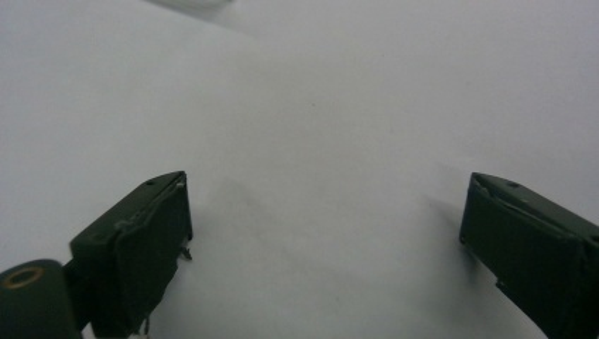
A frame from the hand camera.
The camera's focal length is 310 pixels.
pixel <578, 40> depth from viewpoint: 14.5 cm
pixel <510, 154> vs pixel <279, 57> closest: pixel <510, 154>
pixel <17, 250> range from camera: 9.9 cm
